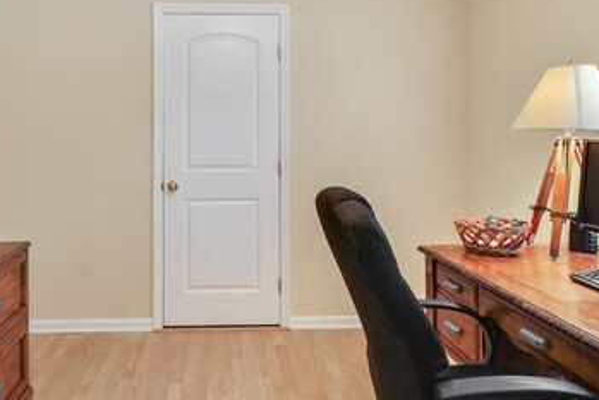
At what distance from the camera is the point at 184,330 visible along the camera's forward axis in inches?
135

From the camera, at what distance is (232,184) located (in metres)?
3.42

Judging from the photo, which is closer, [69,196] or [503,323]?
[503,323]

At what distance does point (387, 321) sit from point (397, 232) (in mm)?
2432

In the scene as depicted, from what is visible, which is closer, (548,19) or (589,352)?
(589,352)

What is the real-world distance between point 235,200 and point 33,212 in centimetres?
130

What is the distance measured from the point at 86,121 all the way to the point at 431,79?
2264 mm

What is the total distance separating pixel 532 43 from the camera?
290 cm

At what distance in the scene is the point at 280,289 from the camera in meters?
3.54

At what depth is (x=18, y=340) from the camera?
2.30m

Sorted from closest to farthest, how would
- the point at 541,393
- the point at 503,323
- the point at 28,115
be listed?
1. the point at 541,393
2. the point at 503,323
3. the point at 28,115

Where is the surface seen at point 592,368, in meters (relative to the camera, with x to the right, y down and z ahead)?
(0.68, 0.39, 1.39)

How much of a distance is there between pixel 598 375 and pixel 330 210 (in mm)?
726

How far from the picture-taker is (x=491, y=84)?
11.0ft

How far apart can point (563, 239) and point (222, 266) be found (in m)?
1.91

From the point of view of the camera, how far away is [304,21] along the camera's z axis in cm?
341

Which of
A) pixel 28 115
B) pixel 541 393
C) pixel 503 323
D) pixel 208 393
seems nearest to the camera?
pixel 541 393

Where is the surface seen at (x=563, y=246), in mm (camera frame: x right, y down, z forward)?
(1141, 193, 2531)

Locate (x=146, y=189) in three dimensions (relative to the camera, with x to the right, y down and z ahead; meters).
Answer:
(-0.99, -0.07, 3.33)

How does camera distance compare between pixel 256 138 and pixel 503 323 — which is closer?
pixel 503 323

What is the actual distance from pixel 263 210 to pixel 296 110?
2.24 ft

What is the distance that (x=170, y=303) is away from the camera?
135 inches

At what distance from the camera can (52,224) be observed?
3.26m
